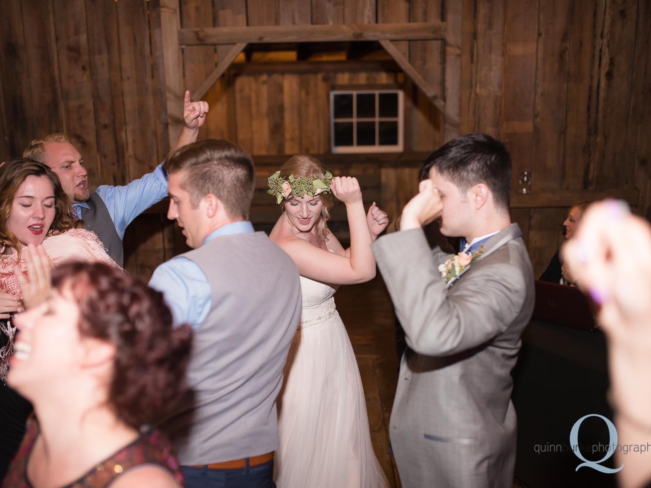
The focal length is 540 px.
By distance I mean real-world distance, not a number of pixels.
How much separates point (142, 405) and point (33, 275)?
51cm

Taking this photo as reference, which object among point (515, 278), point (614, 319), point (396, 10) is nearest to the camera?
point (614, 319)

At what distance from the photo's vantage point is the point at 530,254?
198 inches

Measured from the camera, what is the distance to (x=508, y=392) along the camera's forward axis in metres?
1.65

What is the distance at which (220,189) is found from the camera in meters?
1.50

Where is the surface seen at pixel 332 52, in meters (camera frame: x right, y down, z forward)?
(0.10, -2.84, 8.07)

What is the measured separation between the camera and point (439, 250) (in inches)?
86.2

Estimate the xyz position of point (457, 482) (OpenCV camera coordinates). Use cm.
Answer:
(38, 68, 156)

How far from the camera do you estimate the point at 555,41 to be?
4.68m

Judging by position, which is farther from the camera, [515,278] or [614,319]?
[515,278]

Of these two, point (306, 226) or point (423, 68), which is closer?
point (306, 226)

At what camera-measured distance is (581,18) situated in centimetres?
466

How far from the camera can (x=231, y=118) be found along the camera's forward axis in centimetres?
833

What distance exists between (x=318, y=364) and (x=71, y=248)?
3.82 ft

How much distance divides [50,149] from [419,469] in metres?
2.29

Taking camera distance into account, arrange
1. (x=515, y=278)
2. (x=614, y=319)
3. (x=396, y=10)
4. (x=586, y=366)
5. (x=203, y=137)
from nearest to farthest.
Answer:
(x=614, y=319) < (x=515, y=278) < (x=586, y=366) < (x=396, y=10) < (x=203, y=137)

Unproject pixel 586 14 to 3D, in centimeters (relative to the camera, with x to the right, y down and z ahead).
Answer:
(220, -195, 465)

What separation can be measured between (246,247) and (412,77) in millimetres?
3538

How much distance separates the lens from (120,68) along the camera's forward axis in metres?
4.74

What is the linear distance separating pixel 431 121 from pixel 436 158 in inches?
274

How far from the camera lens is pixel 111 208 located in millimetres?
2926

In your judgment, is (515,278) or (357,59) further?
(357,59)

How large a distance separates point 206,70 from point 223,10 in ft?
1.64
